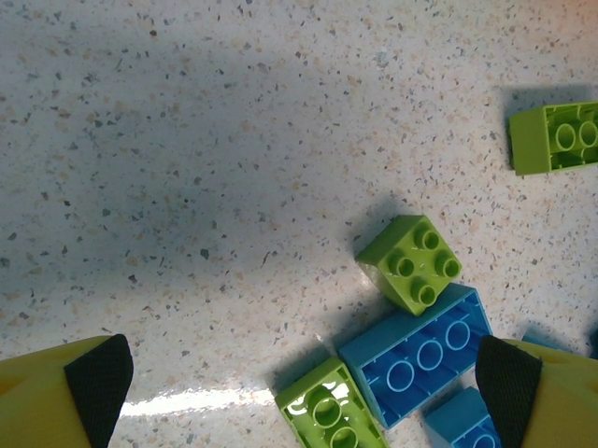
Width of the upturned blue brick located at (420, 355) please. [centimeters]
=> 3.6 cm
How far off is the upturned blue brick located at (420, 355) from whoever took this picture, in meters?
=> 0.158 m
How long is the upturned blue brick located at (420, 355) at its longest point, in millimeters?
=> 65 mm
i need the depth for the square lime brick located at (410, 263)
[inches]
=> 5.8 in
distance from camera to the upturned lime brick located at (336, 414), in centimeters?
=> 15.1 cm
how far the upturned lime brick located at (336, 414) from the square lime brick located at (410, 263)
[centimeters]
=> 7.0 cm
